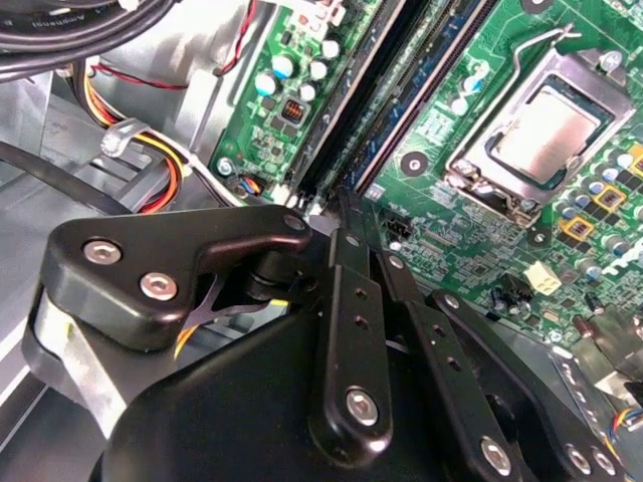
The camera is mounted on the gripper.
Input: How far back from the lens is the point at (377, 462)?
[A] 0.06 metres
[B] 0.04 metres
Output: A
Input: What depth does the camera see the point at (400, 456) at?
[A] 0.31 metres
[B] 0.03 metres
[C] 0.07 metres
[D] 0.14 metres
Output: C
Input: what is distance of the point at (536, 400) to the camera
[A] 0.15 metres
[B] 0.09 metres
Output: B
Input: How far does the camera sit from the point at (140, 141)?
[A] 0.61 metres
[B] 0.31 metres
[C] 1.22 metres
[D] 0.15 metres
Output: D
Input: What's the z-distance of the point at (271, 353) from the camera?
[A] 0.55 metres
[B] 0.15 metres
[C] 0.08 metres
[D] 0.29 metres
Output: C
Input: the depth at the point at (461, 449)?
[A] 0.30 metres
[B] 0.14 metres
[C] 0.07 metres
Output: C
